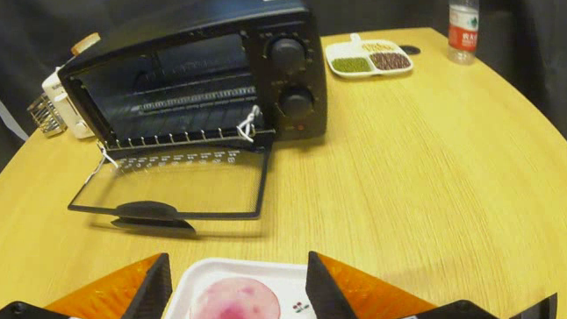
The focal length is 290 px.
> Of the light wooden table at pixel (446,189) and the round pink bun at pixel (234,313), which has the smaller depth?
The round pink bun is closer.
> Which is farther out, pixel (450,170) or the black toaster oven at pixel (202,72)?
It's the black toaster oven at pixel (202,72).
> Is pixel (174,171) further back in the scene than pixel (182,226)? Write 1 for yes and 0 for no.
1
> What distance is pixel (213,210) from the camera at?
Roughly 316 mm.
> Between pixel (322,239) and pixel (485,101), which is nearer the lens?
Pixel (322,239) is closer.
